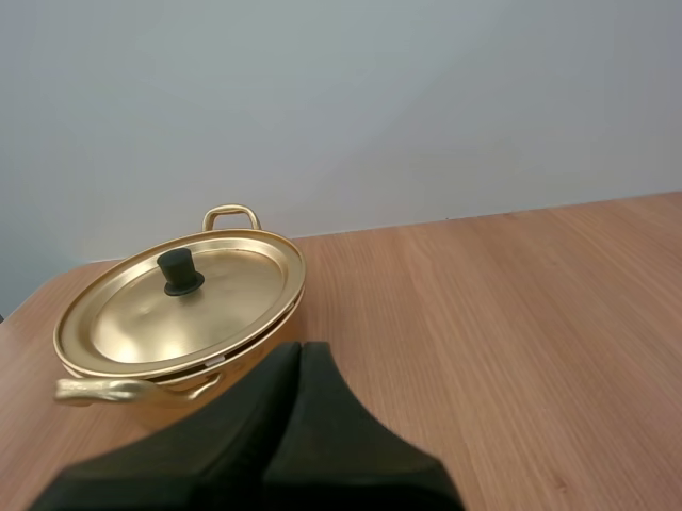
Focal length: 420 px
the black knob at (179, 272) distance to camera - 26.5 cm
depth to pixel (29, 245) - 49.2 cm
larger camera distance pixel (663, 27) or pixel (106, 360) - Pixel (663, 27)
pixel (461, 247) depth value - 44.0 cm
distance pixel (404, 60) to the black knob at (179, 272) - 29.7 cm
